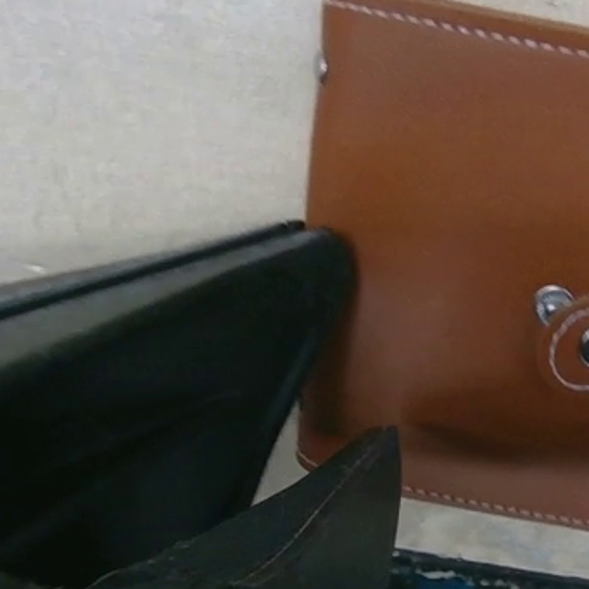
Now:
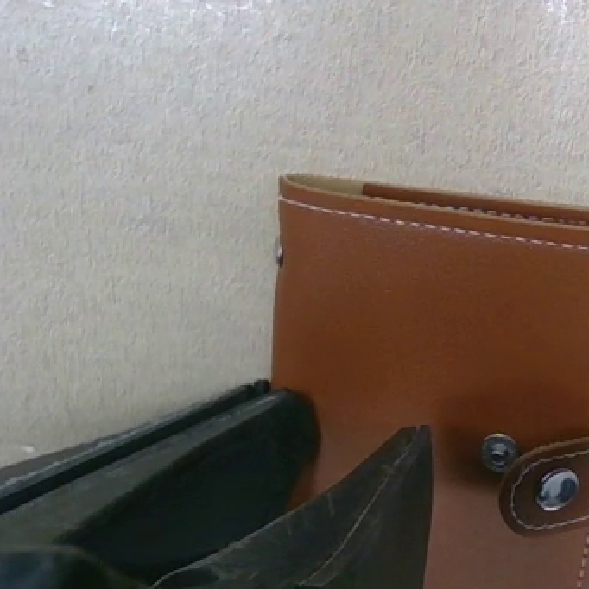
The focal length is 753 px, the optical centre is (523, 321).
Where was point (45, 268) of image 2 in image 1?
[54, 67]
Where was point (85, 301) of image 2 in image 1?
[96, 107]
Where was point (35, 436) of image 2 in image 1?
[46, 256]
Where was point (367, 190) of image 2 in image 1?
out of view
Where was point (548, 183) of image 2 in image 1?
out of view
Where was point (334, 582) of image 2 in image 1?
on the gripper
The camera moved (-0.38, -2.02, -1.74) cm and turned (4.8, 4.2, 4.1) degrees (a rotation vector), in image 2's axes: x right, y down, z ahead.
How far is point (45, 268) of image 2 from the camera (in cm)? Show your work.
Same point in image 1: (54, 67)
Lens distortion: too large to triangulate
Depth by eye ≈ 16.4 cm
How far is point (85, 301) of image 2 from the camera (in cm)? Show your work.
Same point in image 1: (96, 107)
Lens distortion: small
With the camera's turn undone = (96, 107) rotated by (-4.8, -4.2, -4.1) degrees = (16, 199)
Shift in y = 199 - 301 = -102 px
Pixels from centre = 199 - 321 = -122 px
Depth = (focal length * move down - pixels from centre * move ahead) / shift = (753 * (-2.02) - (-122) * (-1.74)) / (-102) = (-1521.06 - 212.28) / (-102) = -1733.34 / (-102) = 17.0 cm
